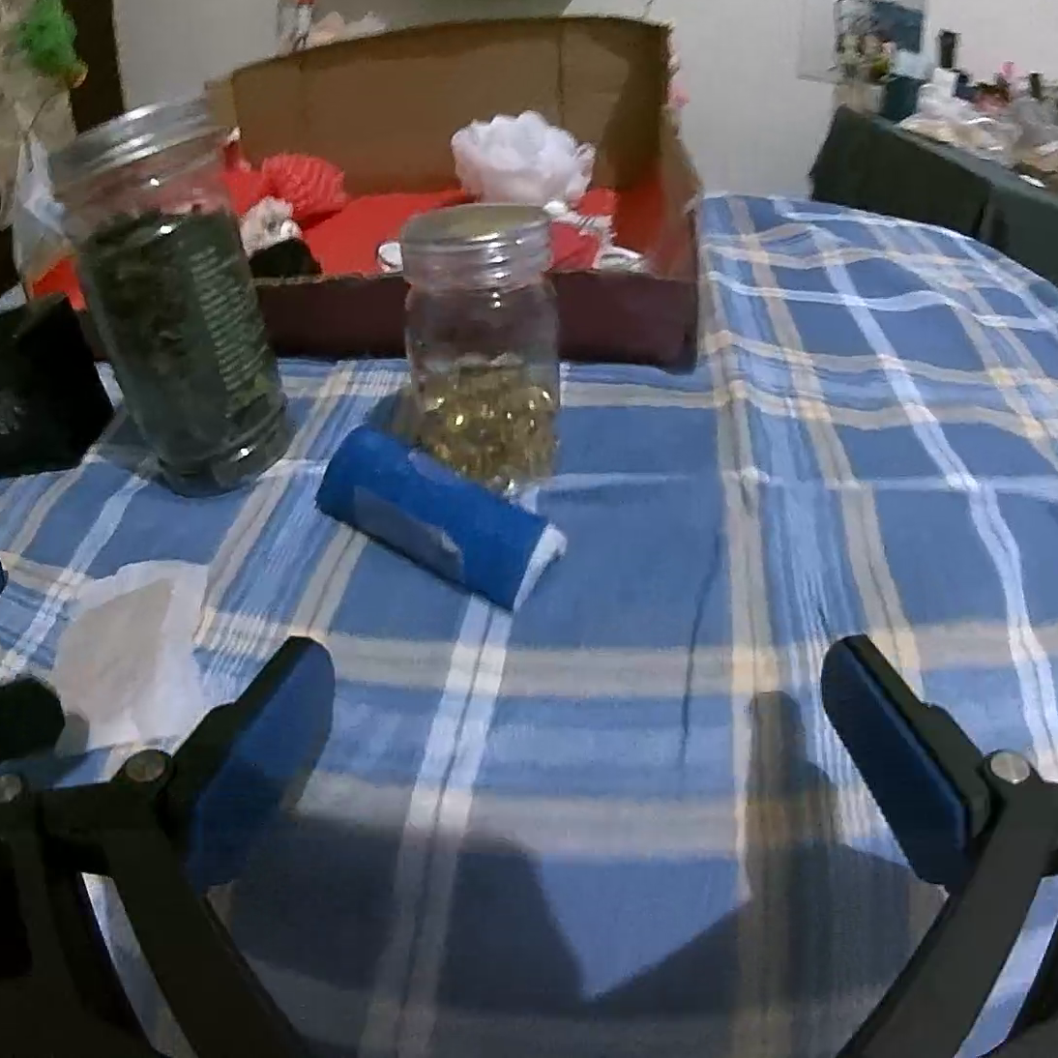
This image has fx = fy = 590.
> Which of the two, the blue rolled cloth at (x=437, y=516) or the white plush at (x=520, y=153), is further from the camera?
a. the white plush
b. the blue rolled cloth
a
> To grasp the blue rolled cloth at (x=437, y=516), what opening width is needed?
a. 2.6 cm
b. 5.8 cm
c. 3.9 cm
a
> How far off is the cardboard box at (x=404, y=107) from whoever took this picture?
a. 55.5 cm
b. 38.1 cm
b
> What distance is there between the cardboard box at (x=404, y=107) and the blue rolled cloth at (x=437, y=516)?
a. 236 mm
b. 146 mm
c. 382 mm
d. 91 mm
c
